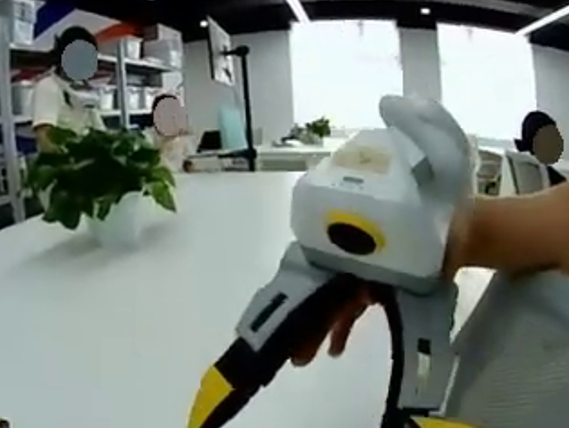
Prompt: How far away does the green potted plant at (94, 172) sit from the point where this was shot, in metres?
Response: ~0.749 metres

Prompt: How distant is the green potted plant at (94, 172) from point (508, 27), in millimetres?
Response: ~6231 millimetres

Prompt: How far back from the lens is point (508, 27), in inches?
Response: ~183.6 inches

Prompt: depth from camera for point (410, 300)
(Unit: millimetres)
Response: ~178 millimetres

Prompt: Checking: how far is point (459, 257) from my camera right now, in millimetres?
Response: ~241 millimetres

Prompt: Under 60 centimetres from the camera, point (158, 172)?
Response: no

